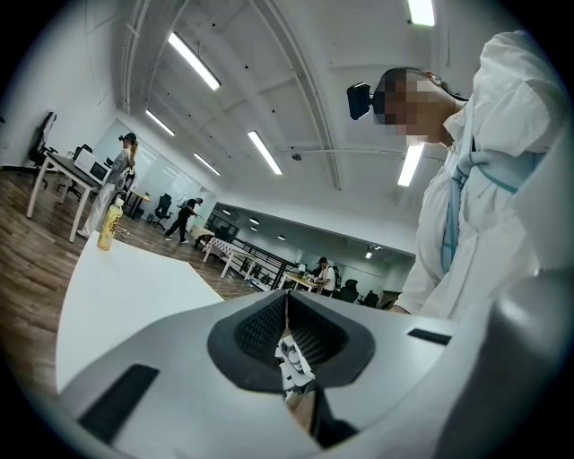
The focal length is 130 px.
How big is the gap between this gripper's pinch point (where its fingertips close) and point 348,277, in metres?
5.372

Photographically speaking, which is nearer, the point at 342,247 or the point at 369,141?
the point at 369,141

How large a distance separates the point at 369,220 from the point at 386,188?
0.905 metres

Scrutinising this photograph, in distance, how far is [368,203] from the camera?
3227 mm

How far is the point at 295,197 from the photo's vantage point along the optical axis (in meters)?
4.147

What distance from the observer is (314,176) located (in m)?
3.638

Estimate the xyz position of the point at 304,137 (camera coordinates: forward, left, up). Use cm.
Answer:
(268.8, -39.9, 199.9)

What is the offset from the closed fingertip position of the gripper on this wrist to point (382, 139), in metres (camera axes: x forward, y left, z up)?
(1.761, -1.703, 1.624)

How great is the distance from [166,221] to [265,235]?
12.133 feet

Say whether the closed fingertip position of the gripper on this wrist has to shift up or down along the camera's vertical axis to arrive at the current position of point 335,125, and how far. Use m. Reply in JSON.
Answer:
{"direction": "up", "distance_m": 1.907}

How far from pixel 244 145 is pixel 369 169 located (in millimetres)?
3445

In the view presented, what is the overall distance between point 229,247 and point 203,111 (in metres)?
3.817

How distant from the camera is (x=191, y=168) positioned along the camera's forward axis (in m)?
4.253

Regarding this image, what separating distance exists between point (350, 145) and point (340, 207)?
163.2 centimetres

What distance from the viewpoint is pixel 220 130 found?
3.292 metres

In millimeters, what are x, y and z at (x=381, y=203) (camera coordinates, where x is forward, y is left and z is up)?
(3073, -2460, 604)

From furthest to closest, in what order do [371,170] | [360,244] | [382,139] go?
[360,244] → [371,170] → [382,139]

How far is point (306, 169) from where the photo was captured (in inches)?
139.42

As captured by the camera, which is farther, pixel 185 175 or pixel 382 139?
pixel 185 175

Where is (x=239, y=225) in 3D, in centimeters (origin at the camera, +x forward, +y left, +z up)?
(561.9, 199.0, 7.5)

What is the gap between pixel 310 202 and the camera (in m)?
3.905

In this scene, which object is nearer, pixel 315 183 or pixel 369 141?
pixel 369 141

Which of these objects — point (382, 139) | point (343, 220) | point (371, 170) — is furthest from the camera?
point (343, 220)

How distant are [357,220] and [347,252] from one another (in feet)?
6.110

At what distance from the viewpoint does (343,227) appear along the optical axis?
3.339 metres

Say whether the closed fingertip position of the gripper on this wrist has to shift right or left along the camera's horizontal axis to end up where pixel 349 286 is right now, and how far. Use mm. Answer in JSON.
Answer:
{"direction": "right", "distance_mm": 1242}

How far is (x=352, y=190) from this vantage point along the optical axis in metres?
3.456
